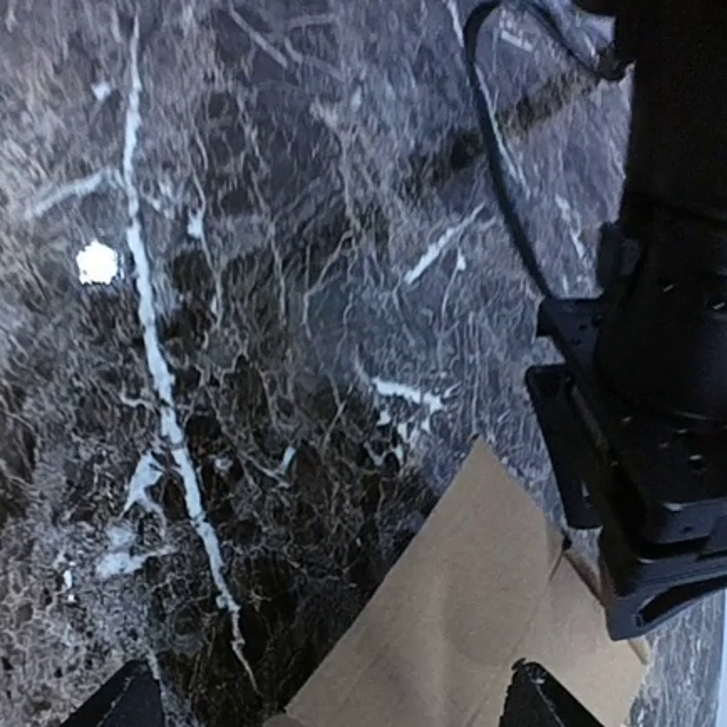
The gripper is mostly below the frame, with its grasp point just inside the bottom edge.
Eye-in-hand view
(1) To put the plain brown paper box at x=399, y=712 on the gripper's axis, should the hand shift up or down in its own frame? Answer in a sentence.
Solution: In the end effector's frame, the vertical direction toward the plain brown paper box at x=399, y=712 is down.
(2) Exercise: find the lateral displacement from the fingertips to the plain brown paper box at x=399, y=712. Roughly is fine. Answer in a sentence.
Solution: For the fingers to line up with the plain brown paper box, the hand should shift 0.02 m to the right.
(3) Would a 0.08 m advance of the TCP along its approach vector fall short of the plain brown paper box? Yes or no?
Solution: No.
